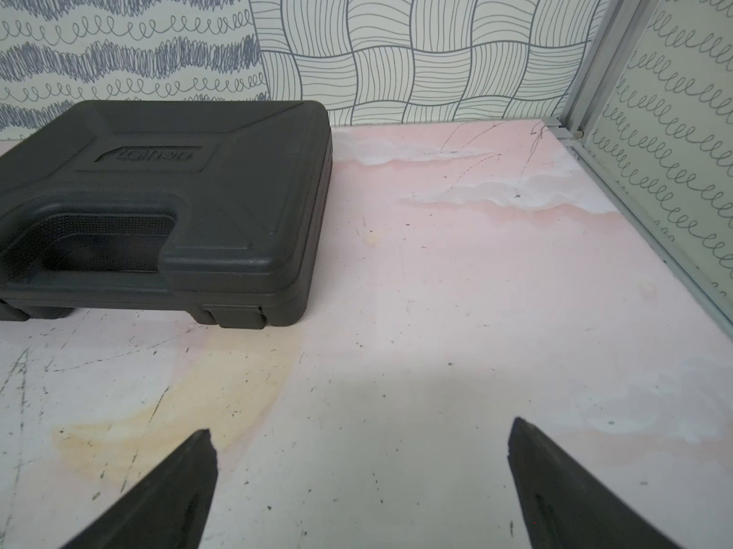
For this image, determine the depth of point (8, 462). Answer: 156 mm.
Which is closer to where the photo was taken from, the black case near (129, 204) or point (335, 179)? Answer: The black case near (129, 204).
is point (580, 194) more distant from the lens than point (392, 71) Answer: Nope.
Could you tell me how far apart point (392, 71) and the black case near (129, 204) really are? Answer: 316 mm.
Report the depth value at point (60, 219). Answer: 184 mm.
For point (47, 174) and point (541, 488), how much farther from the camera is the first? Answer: 112 mm.
